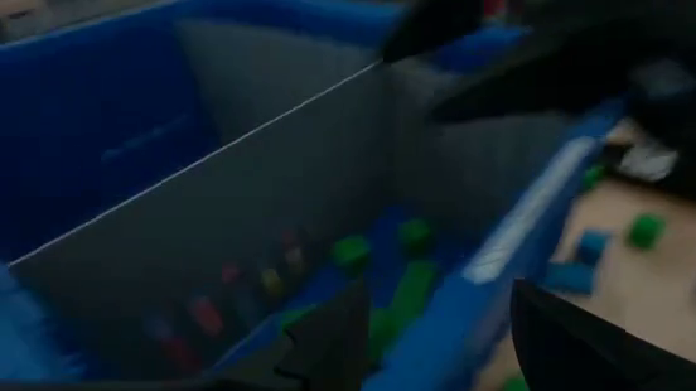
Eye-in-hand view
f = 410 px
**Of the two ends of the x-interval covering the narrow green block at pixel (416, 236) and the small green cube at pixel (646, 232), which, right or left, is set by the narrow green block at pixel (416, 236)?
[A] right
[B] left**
[B]

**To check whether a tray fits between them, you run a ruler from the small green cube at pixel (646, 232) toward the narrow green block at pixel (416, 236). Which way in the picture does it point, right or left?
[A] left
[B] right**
[A]

